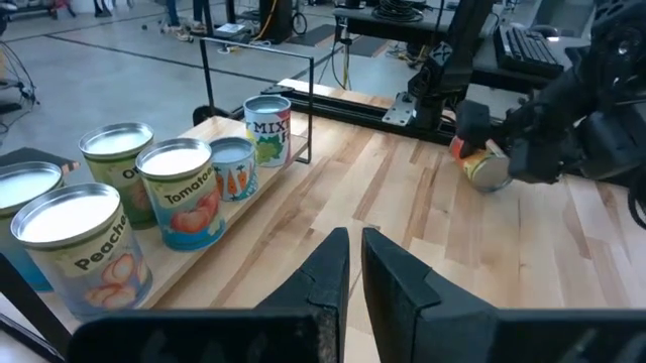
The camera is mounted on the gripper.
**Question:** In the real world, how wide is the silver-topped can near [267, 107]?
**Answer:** About 5.8 cm, judging by the image.

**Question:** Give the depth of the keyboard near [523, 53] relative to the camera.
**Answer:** Roughly 88.2 cm.

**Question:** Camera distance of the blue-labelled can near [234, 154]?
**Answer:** Approximately 40.3 cm.

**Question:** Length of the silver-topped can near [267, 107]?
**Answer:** That's around 10.2 cm.

